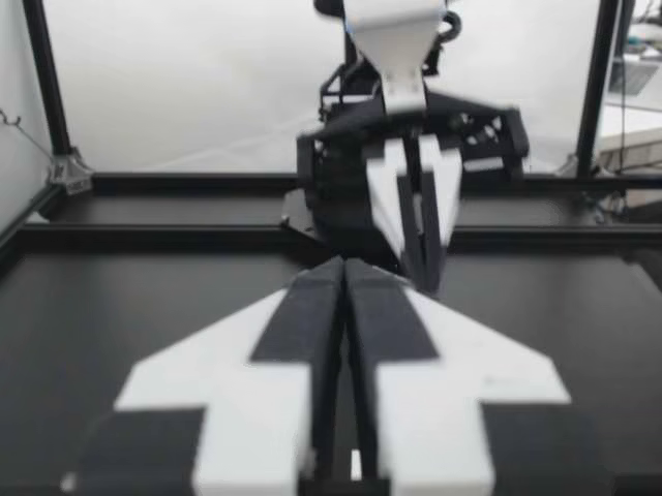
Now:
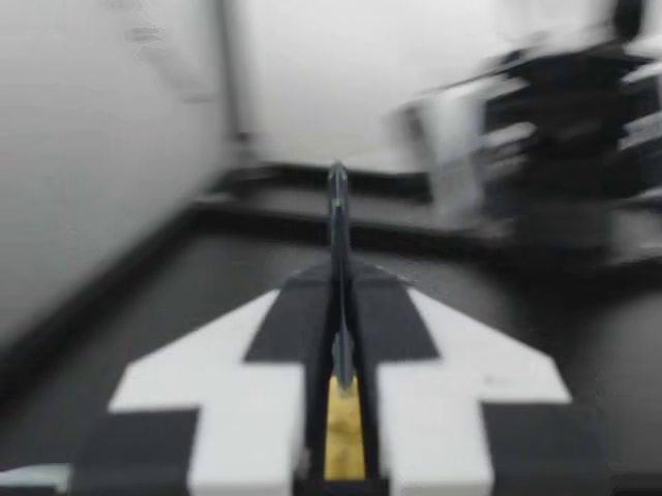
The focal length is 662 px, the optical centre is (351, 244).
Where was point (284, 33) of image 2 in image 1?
[93, 47]
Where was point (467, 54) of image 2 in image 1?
[273, 54]
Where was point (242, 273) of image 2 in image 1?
[80, 290]
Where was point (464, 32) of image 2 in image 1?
[268, 35]
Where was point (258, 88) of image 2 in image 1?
[72, 102]
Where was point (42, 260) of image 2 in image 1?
out of view
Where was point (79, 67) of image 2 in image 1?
out of view
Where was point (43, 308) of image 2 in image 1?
out of view
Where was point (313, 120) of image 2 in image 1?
[134, 128]
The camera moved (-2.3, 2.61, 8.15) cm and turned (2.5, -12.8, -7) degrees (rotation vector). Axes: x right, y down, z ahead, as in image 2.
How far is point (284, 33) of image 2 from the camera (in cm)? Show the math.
Match in image 1: (93, 47)
Lens distortion: small
With the camera's turn undone = (93, 47) rotated by (-2.5, 12.8, 7) degrees = (276, 69)
Parallax in y = 69 - 33 = 36 px
Pixels from centre = 69 - 244 = -175 px
Depth = (focal length × move down - pixels from centre × move ahead) / parallax = (662 × 2.61 - (-175) × 8.15) / 36 = (1727.82 - (-1426.25)) / 36 = 3154.07 / 36 = 87.6 cm
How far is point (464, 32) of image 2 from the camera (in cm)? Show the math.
Match in image 1: (268, 35)
Lens distortion: small
With the camera's turn undone = (268, 35) rotated by (-2.5, 12.8, 7) degrees = (440, 67)
Parallax in y = 67 - 32 = 35 px
Pixels from centre = 67 - 244 = -177 px
Depth = (focal length × move down - pixels from centre × move ahead) / parallax = (662 × 2.61 - (-177) × 8.15) / 35 = (1727.82 - (-1442.55)) / 35 = 3170.37 / 35 = 90.6 cm
